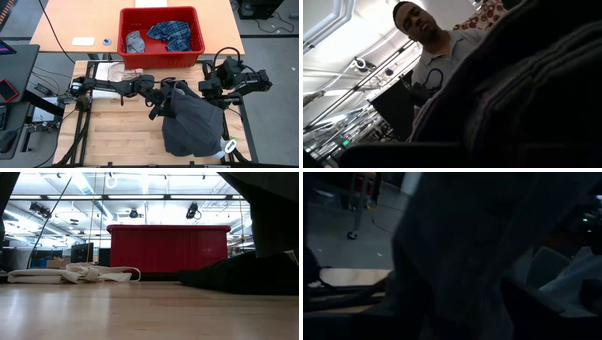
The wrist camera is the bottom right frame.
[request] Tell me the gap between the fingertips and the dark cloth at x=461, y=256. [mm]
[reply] around 29mm
